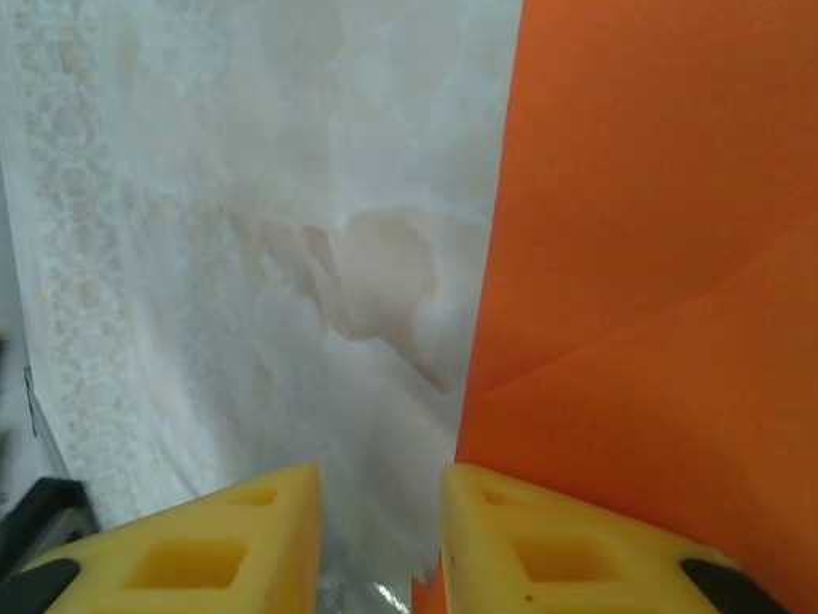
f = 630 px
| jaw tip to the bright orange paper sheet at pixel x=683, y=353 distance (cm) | 4.9 |
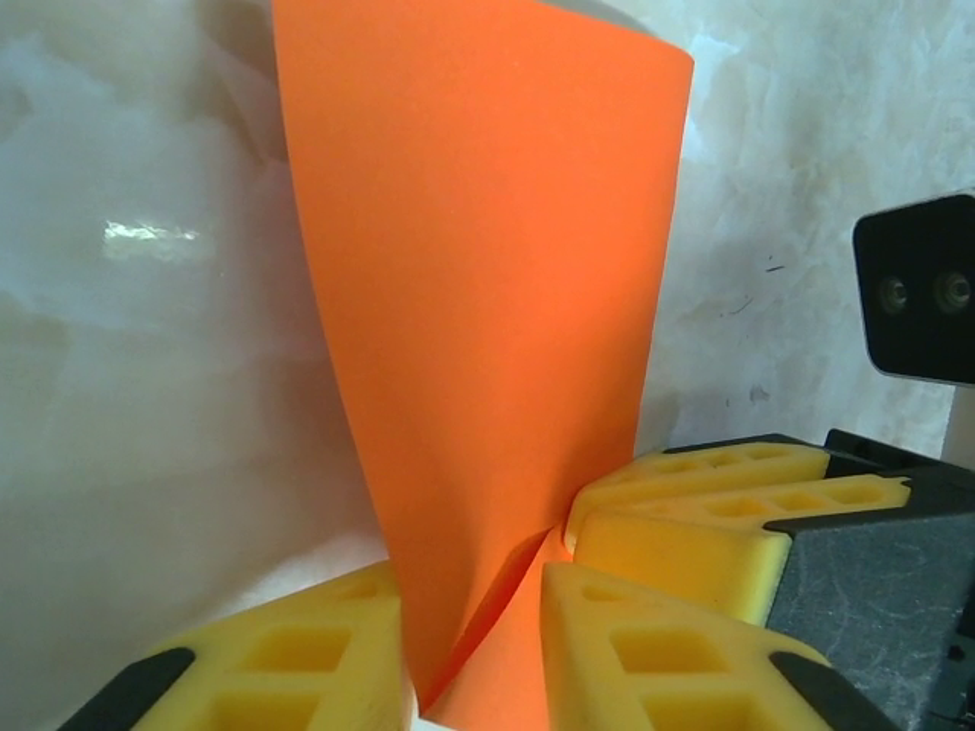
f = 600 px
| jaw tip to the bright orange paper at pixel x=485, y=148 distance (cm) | 7.2 |
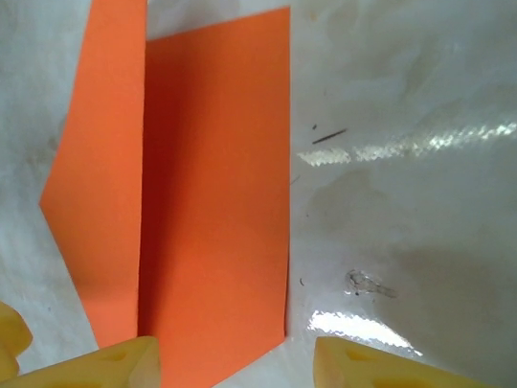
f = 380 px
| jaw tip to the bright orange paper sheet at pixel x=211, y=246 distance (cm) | 5.0 |
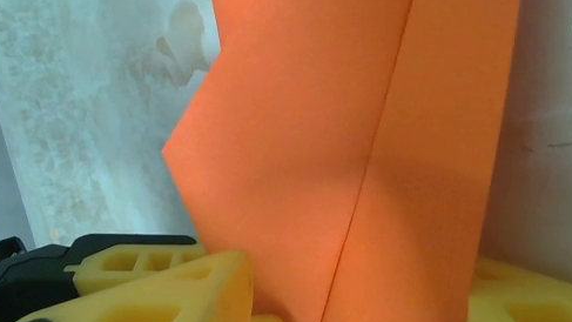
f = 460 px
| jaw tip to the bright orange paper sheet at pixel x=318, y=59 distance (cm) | 4.3 |
